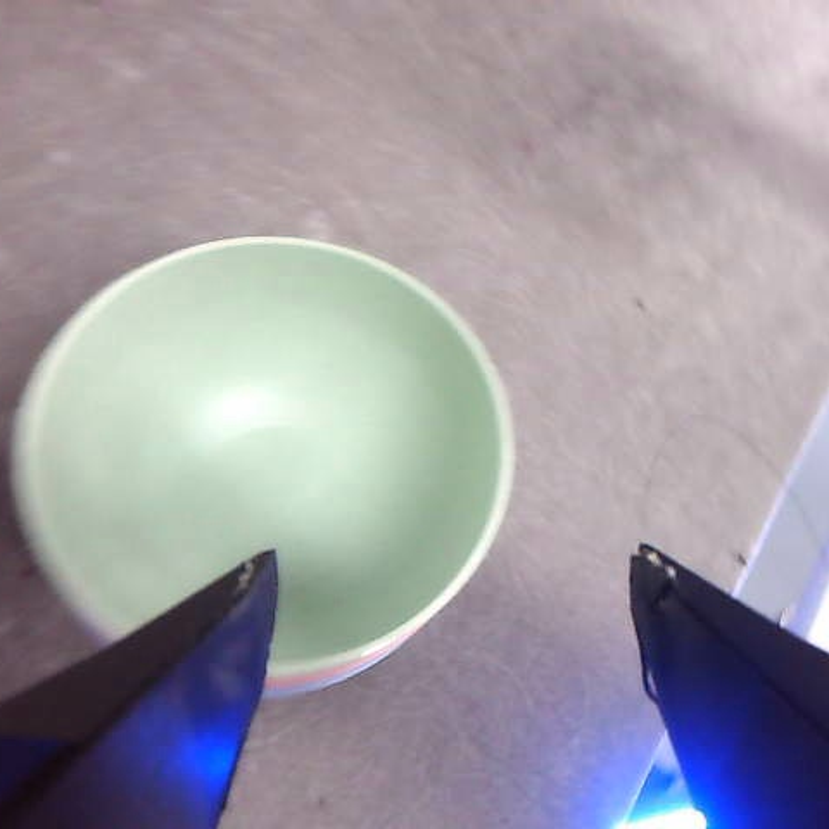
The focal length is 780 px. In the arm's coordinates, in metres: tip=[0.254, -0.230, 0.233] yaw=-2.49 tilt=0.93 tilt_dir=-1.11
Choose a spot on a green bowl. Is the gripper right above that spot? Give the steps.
Green bowl: pixel (263, 456)
Spot straight below the gripper: (325, 779)
Offset right in the picture ≈ -0.040 m
Offset up in the picture ≈ 0.122 m
Picture right, in the arm's axes = (cos(yaw), sin(yaw)) = (cos(-2.49), sin(-2.49)) = (-0.795, -0.606)
Picture up, in the arm's axes = (-sin(yaw), cos(yaw)) = (0.606, -0.795)
Move = offset right × picture right + offset up × picture up = -0.040 × (-0.795, -0.606) + 0.122 × (0.606, -0.795) = (0.106, -0.073) m
New position = tip + move = (0.254, -0.230) + (0.106, -0.073) = (0.360, -0.303) m
Distance to move = √(0.106² + (-0.073)²) = 0.129 m
Lined up (within 0.02 m)? 0.129 ≥ 0.02, so no
